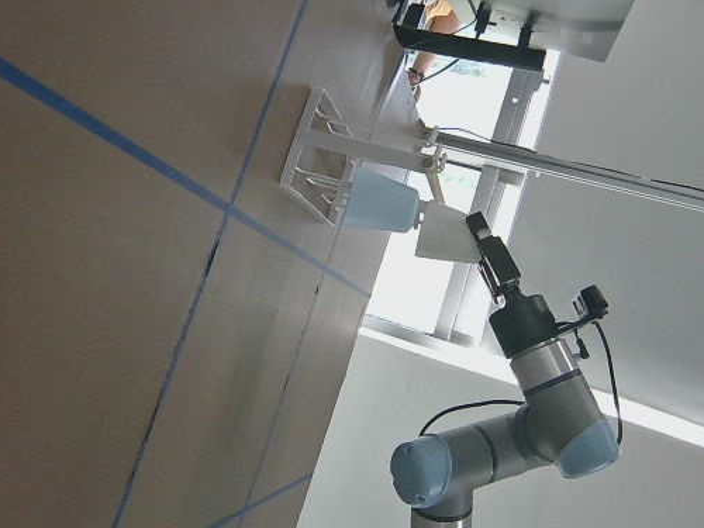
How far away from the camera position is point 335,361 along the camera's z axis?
1318 mm

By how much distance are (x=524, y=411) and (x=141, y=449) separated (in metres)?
0.473

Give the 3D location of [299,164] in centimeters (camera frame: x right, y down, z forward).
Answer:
(-6.8, -12.8, 83.4)

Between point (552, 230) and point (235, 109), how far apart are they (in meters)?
2.133

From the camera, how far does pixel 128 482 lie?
66.0cm

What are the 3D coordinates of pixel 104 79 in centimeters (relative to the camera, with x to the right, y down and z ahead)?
(-17.2, -12.8, 45.2)

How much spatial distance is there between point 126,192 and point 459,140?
3.411 feet

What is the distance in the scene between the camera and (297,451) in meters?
1.246

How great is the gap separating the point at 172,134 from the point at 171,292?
15.8 cm

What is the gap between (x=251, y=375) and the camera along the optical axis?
35.22 inches

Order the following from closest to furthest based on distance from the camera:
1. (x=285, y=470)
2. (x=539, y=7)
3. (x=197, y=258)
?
(x=197, y=258) < (x=539, y=7) < (x=285, y=470)

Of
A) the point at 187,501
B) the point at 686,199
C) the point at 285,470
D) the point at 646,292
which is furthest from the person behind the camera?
the point at 646,292

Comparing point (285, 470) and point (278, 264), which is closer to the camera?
point (278, 264)

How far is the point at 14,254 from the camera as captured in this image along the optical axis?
16.68 inches

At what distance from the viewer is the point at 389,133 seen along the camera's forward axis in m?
1.212

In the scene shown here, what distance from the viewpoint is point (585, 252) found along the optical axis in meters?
2.526

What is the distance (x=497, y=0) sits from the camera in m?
1.104

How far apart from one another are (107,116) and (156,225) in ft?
0.414

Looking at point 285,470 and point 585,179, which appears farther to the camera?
point 585,179

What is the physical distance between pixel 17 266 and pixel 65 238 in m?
0.043

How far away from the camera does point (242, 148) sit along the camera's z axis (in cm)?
67.8

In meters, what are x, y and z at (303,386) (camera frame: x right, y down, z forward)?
(-0.084, 0.213, 1.150)

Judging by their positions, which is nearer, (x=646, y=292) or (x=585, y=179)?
(x=585, y=179)
